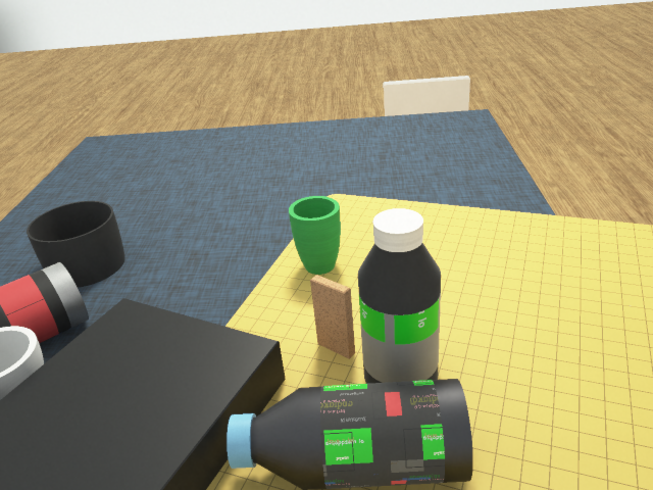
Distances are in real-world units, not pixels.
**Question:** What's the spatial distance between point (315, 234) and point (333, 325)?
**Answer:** 3.9 inches

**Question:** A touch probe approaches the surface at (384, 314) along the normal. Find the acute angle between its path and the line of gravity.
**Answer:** 89°

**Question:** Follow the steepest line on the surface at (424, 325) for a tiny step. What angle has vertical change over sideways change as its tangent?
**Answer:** 90°

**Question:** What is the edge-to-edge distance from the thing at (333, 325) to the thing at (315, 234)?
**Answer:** 3.1 inches

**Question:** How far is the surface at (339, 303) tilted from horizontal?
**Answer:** 90°

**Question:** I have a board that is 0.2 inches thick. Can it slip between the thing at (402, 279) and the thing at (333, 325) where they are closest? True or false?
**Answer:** true

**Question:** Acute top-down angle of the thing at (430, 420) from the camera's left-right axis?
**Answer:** 0°

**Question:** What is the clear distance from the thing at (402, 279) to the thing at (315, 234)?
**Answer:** 4.2 inches

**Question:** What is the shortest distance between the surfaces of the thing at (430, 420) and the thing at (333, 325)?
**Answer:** 2.5 inches

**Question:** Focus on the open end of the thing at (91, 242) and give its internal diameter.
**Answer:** 2.9 inches

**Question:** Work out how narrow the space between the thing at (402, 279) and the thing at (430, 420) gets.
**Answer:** 0.8 inches

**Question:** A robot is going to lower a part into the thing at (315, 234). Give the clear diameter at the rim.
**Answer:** 1.5 inches

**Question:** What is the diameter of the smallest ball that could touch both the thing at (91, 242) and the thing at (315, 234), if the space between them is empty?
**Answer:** 6.8 inches

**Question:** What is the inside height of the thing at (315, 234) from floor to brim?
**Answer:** 2.3 inches

